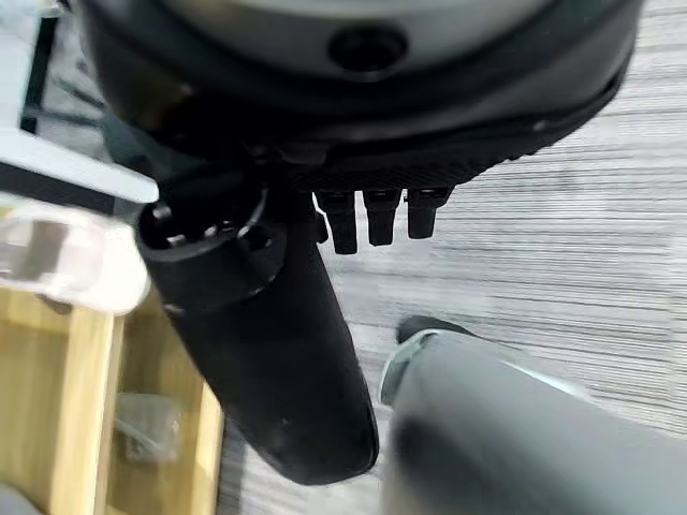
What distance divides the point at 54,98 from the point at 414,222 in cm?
120.8

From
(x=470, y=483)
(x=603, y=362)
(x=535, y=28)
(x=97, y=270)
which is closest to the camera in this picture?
(x=535, y=28)

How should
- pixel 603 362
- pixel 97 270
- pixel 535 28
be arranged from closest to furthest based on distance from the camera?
1. pixel 535 28
2. pixel 97 270
3. pixel 603 362

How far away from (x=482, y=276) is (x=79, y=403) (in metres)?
0.516

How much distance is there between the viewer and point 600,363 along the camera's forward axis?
0.411 meters

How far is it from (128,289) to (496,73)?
0.350 m

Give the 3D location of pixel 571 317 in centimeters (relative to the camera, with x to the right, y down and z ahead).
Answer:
(30.3, 6.5, 42.7)

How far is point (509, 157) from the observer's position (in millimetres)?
61

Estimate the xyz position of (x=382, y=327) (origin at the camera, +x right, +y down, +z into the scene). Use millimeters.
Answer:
(65, 95, 513)

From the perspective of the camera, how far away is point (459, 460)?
0.404 ft

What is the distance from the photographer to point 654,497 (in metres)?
0.126

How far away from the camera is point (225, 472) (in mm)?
592

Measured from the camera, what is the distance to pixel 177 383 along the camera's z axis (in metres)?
0.529

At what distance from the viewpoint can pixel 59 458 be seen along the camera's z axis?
35.1 centimetres

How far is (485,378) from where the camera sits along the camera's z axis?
155 millimetres

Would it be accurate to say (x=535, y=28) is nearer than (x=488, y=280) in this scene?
Yes

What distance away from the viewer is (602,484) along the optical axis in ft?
0.444

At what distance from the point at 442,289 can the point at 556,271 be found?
14.9cm

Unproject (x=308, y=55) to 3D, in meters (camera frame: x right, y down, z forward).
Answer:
(-0.004, -0.027, 0.041)

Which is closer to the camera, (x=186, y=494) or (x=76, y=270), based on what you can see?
(x=76, y=270)

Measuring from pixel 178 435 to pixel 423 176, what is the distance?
1.961 feet

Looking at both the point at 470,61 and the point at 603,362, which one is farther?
the point at 603,362

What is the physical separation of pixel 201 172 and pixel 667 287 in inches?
21.34
